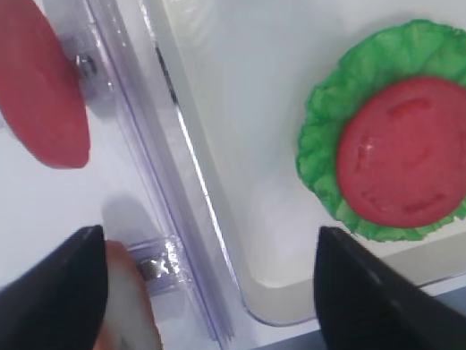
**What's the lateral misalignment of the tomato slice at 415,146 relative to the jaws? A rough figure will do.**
About 107 millimetres to the right.

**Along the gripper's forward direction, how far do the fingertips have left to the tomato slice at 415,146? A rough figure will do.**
Something like 107 millimetres.

